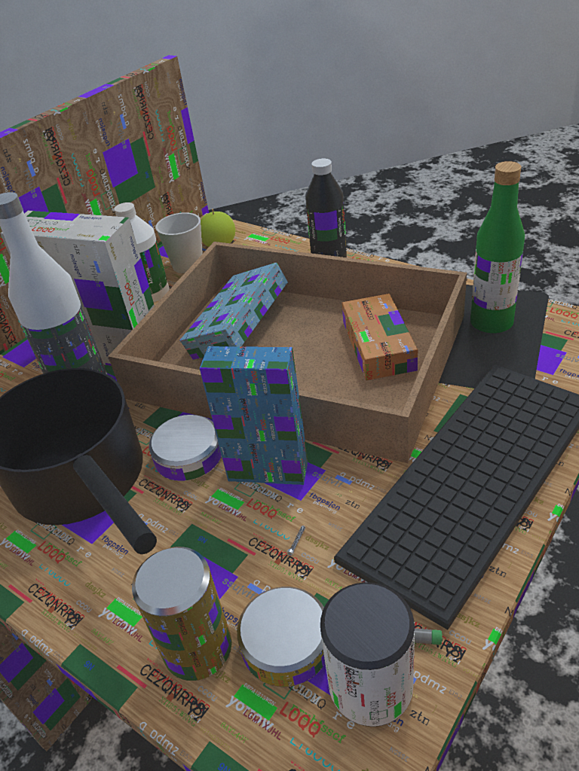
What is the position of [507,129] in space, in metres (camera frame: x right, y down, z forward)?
(1.120, -1.317, 3.504)

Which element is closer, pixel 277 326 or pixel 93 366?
pixel 93 366

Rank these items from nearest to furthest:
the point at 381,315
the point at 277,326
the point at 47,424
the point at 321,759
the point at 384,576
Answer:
the point at 321,759 → the point at 384,576 → the point at 47,424 → the point at 381,315 → the point at 277,326

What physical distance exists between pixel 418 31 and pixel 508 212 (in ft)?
8.623

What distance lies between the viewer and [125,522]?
623 millimetres

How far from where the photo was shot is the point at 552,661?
4.897ft

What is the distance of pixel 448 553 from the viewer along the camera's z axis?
0.683m

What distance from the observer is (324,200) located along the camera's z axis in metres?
1.057

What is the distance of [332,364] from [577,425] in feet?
1.050

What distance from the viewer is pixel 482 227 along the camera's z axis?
2.900 feet

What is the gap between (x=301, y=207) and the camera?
3225 mm

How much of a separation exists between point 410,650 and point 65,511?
1.397 ft

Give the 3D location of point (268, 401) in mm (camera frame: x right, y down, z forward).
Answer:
(-22, 17, 707)

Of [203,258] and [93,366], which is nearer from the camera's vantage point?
[93,366]

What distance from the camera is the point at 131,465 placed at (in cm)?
80.5

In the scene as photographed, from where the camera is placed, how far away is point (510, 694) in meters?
1.450

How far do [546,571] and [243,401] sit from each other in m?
1.239
